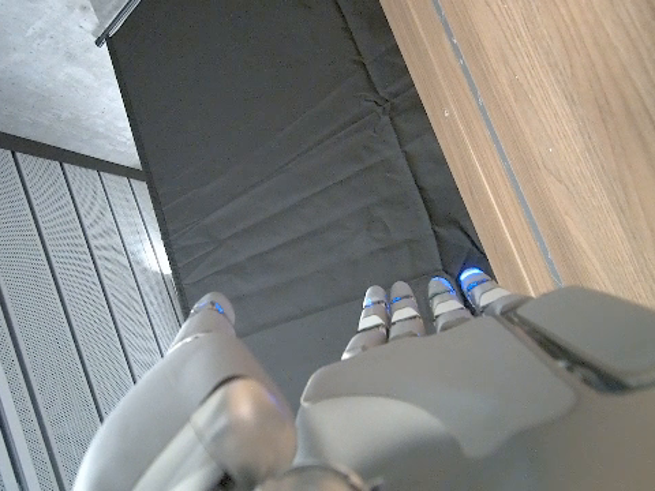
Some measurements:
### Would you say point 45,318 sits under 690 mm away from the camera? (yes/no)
No.

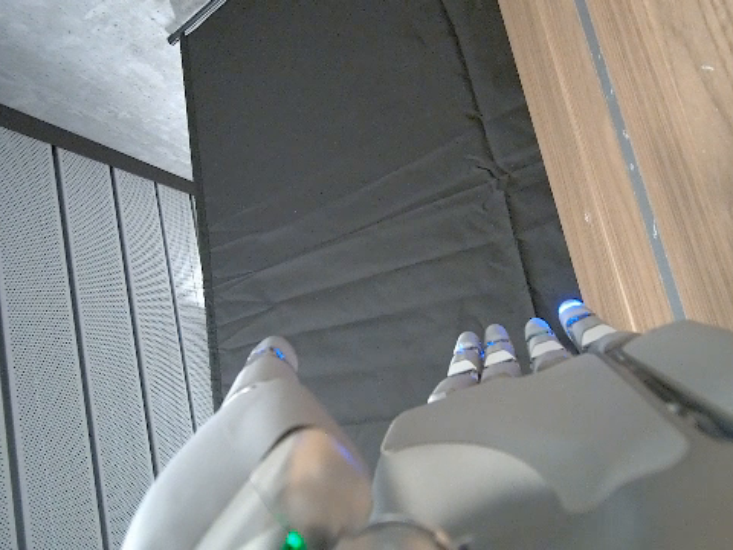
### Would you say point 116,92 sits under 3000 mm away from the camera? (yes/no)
Yes.

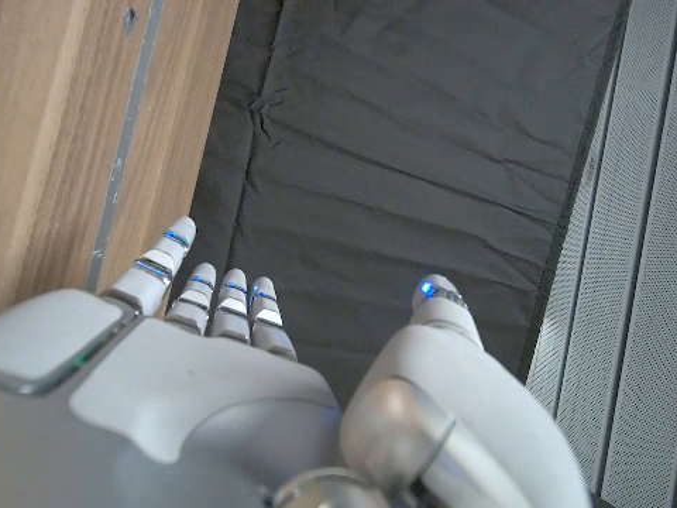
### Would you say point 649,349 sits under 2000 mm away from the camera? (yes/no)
Yes.

